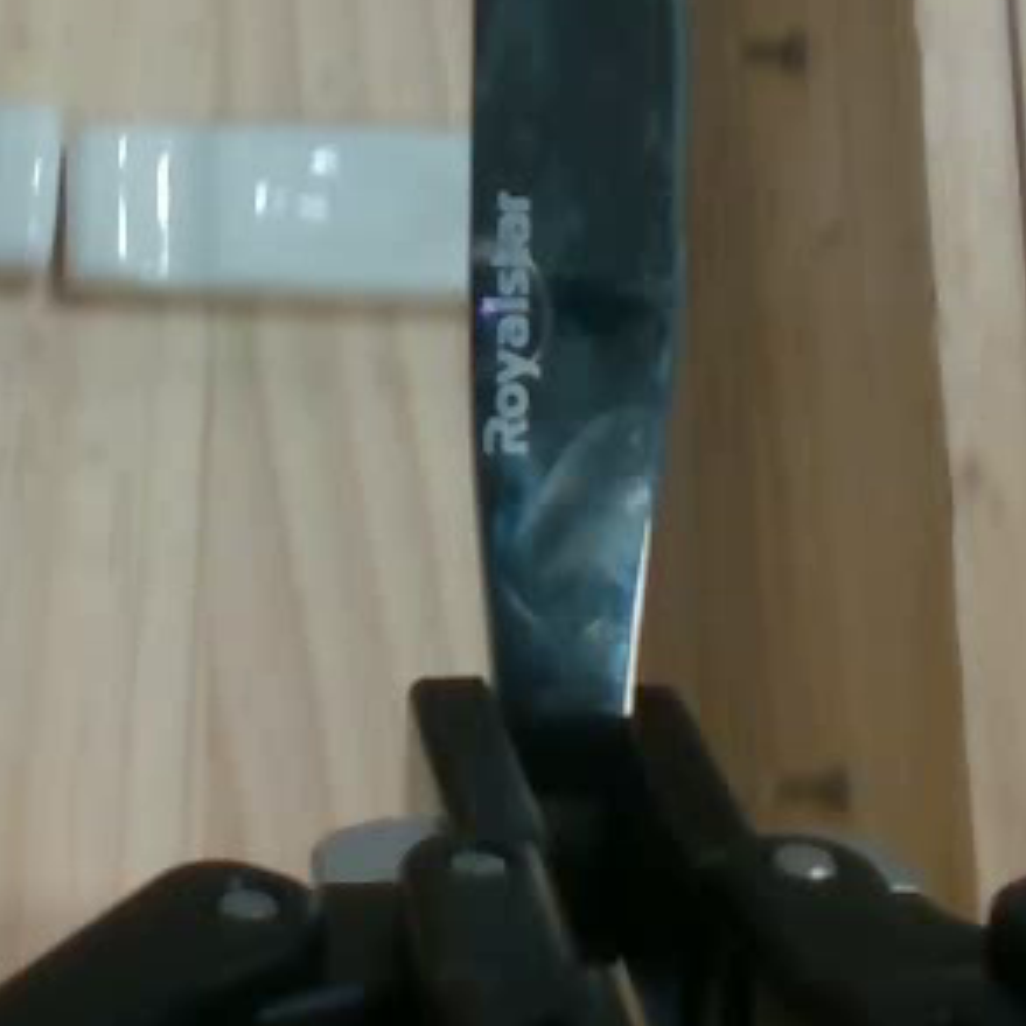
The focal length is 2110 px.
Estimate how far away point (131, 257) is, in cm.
41.3
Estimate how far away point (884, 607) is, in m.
0.349
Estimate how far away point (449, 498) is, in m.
0.412
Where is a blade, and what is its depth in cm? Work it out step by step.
Location: (583, 15)
Opposite edges: (474, 148), (681, 148)
Apparent span = 681 - 474 = 207 px
Real span: about 1.7 cm
Distance from the camera = focal length * real span / apparent span = 2110 * 1.7 / 207 = 17.3 cm
